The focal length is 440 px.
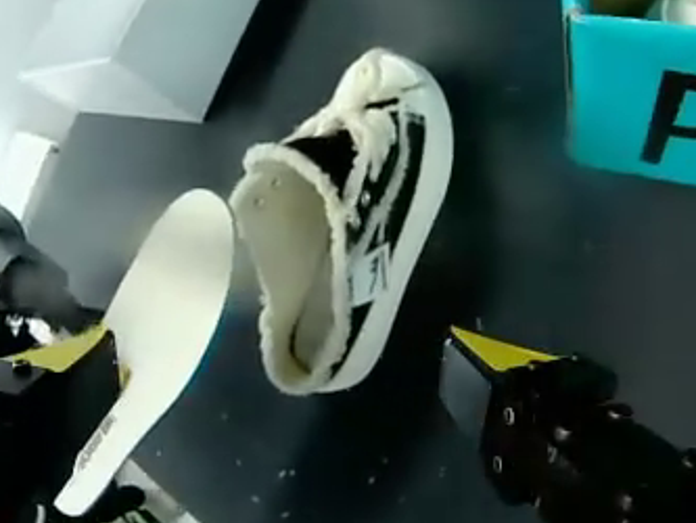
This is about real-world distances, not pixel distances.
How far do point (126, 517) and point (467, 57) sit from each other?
178.4 cm

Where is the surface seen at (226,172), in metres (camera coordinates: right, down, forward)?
(-0.124, -0.090, 0.434)

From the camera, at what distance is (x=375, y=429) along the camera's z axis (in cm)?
30.6

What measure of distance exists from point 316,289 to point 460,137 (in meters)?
0.16

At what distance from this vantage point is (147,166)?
0.50 metres

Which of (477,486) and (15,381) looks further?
(477,486)

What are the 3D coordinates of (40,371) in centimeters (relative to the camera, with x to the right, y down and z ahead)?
(-6.1, 2.6, 7.3)

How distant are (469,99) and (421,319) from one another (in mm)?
174

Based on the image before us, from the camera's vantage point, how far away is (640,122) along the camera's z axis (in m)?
0.20

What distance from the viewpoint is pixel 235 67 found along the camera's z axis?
470 mm

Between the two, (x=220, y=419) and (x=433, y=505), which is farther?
(x=220, y=419)

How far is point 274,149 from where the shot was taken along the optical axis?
235mm

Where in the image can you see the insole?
(149,337)

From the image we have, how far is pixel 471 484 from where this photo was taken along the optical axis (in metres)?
0.27

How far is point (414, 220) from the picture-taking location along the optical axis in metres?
0.30

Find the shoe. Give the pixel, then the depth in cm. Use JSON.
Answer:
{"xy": [358, 220], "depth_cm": 25.2}

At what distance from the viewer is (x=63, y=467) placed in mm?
76

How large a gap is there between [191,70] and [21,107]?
4.089 ft

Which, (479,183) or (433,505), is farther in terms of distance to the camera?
(479,183)
